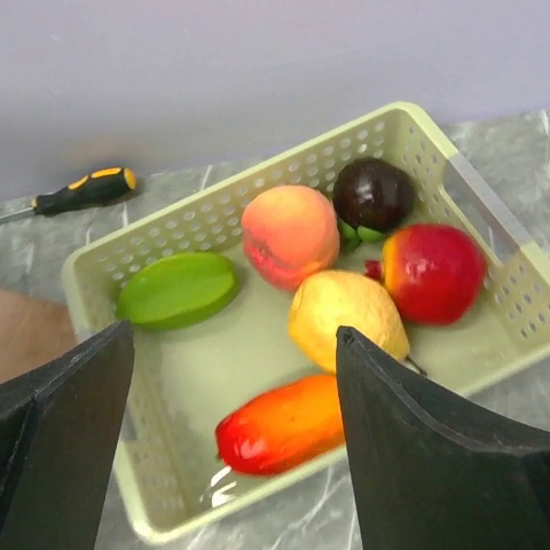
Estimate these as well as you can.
Find the distance between the pale green basket seen at (311, 148) and the red-orange fruit seen at (284, 425). No need to be exact. Reply in plain English. Somewhere around 203 millimetres.
Planning a pinch grasp: is the dark purple fruit seen at (372, 190) narrower than the 90 millimetres finger gap? (yes/no) Yes
How wide do my fingers need to spread to hold the green fruit seen at (178, 290)? No need to be exact. Reply in plain English. Roughly 57 millimetres.
Planning a pinch grasp on the red fruit seen at (433, 272): how wide is it? No need to be exact. Reply in plain English. 70 millimetres, roughly.
How far is the dark purple fruit seen at (372, 190) from me, looking through this camera? No need to be exact. Reply in plain English. That's 376 millimetres.
Along its longest axis, how long is the green fruit seen at (178, 290)? No need to be exact. Reply in plain English. 100 millimetres end to end.
Find the distance between the red fruit seen at (433, 272) and the camera. No need to be exact. Reply in plain English. The depth is 334 millimetres.
I need to know which of the green fruit seen at (178, 290) and the red-orange fruit seen at (284, 425) is farther from the camera. Reply in plain English. Probably the green fruit.
